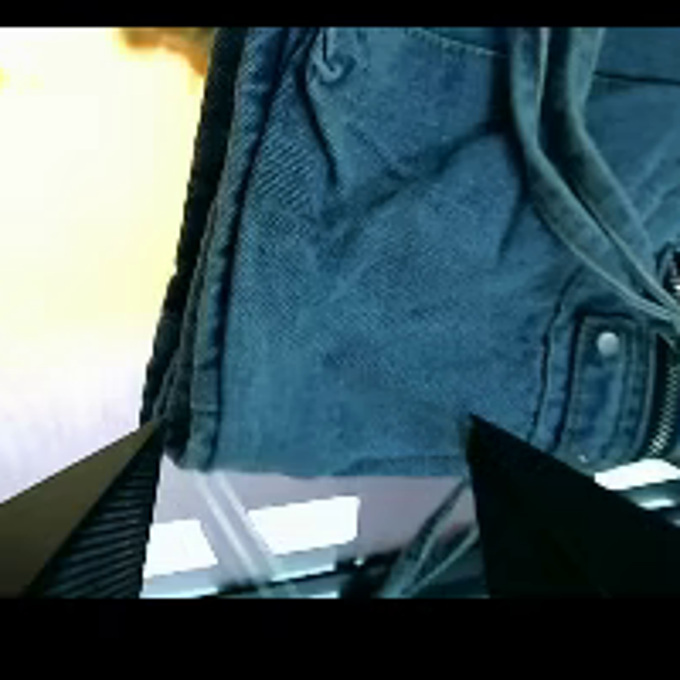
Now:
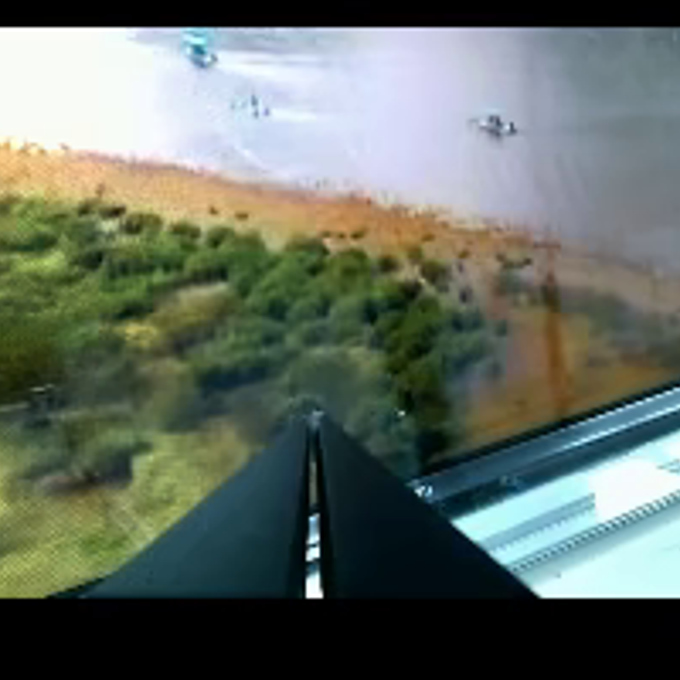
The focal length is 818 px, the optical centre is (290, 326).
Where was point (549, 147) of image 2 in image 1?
out of view
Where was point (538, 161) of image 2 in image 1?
out of view
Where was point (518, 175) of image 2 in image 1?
out of view
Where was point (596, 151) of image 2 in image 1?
out of view
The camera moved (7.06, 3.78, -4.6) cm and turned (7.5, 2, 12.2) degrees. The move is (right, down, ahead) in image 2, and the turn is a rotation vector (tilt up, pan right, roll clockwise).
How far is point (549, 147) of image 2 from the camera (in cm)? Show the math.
In image 1: out of view, so can't triangulate
Depth by eye ≈ 39.5 cm
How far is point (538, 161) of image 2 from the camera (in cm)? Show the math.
In image 1: out of view, so can't triangulate
Depth by eye ≈ 39.3 cm
